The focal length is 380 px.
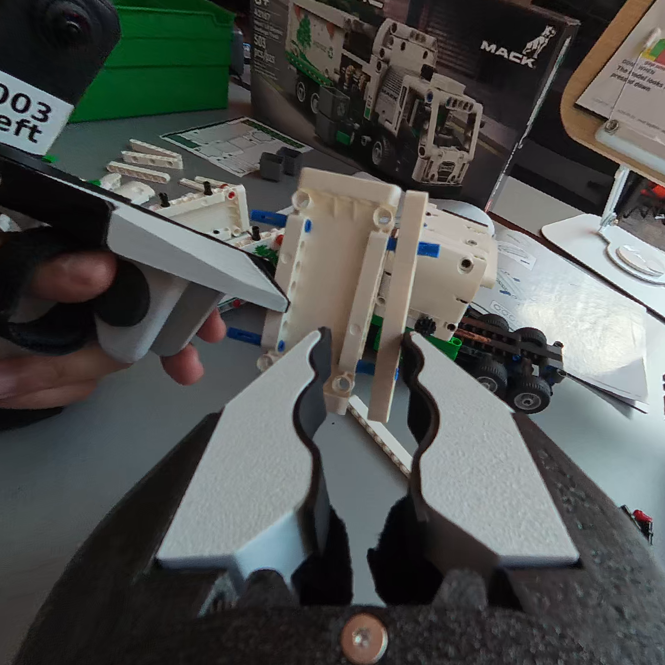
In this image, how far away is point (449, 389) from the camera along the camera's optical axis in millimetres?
99

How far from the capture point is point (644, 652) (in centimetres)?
4.2

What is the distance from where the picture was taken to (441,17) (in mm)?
401

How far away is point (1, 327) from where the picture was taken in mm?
147

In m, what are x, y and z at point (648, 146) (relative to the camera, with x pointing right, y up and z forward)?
(0.297, 0.169, 0.351)

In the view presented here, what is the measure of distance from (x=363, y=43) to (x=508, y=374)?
398mm

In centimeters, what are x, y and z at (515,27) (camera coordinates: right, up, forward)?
(17.0, 27.3, 37.0)

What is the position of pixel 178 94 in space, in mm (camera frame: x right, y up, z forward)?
(-186, 287, 539)

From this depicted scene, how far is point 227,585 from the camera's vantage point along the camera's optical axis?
5.9 centimetres

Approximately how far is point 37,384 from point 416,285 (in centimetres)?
19.4

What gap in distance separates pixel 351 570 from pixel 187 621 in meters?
0.149

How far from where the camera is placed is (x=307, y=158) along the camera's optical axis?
525mm

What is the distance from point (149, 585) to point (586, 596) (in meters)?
0.067

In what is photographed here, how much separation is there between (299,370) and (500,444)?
0.188ft

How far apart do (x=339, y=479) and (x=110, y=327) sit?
0.135 meters

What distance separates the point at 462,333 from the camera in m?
0.274

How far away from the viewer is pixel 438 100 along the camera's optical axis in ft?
1.430

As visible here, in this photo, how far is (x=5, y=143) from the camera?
0.683ft
